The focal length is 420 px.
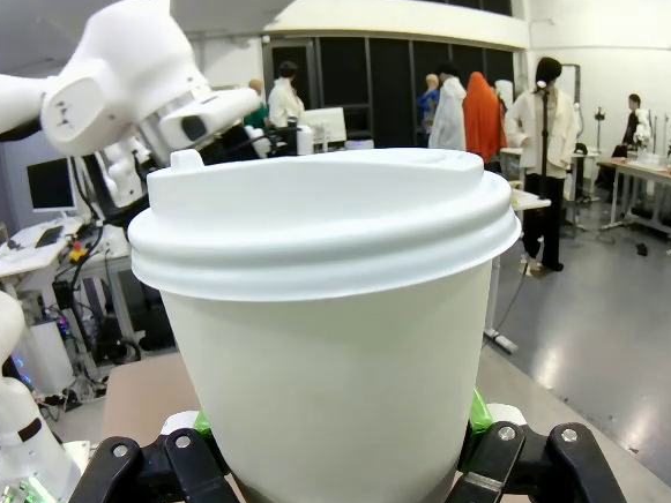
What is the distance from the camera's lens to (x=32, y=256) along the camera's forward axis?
1850mm

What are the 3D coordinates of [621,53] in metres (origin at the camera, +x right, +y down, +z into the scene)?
(4.521, -3.149, 5.000)

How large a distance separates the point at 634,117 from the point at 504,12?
374.8 cm

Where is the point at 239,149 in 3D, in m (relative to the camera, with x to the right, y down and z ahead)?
(-0.093, -0.100, 0.396)

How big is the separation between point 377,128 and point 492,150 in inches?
103.82

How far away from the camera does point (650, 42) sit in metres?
4.389

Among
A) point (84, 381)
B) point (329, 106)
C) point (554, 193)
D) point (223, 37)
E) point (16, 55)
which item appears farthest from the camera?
point (329, 106)

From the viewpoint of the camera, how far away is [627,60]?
4.937m

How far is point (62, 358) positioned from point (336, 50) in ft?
18.702

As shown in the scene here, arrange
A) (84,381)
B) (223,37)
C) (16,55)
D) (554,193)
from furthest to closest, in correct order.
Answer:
(223,37)
(16,55)
(554,193)
(84,381)

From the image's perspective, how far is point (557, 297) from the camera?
2793 mm

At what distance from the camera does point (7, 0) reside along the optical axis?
1.896 m

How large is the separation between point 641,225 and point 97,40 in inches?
218.67

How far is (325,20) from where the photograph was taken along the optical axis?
222.61 inches

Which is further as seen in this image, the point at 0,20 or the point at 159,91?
the point at 0,20

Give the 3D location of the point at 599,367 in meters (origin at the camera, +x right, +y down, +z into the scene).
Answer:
(1.480, 0.633, 1.962)

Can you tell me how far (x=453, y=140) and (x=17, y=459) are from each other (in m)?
3.577

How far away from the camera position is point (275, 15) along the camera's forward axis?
4817mm

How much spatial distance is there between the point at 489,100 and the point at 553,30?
3893mm

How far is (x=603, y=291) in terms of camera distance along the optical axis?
2.794 m

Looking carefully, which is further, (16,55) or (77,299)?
(16,55)

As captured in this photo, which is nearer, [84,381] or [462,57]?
[84,381]

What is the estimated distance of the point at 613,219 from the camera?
420.5 centimetres
